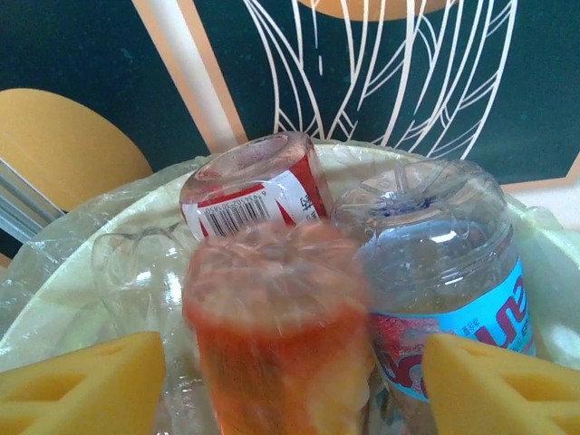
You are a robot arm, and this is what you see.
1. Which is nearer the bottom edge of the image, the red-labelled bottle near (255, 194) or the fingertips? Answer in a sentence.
The fingertips are nearer the bottom of the image than the red-labelled bottle near (255, 194).
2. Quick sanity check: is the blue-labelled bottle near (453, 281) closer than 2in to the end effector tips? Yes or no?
no
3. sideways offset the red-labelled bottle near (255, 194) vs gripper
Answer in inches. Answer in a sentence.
The sideways correction needed to align the end effector with the red-labelled bottle near (255, 194) is 0.6in to the left.
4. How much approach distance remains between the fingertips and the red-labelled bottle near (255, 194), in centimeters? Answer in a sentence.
The red-labelled bottle near (255, 194) lies ahead of the gripper tips, along the gripper axis, by 6.7cm.
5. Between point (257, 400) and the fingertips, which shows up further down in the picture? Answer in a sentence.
In the picture, point (257, 400) appears further down.
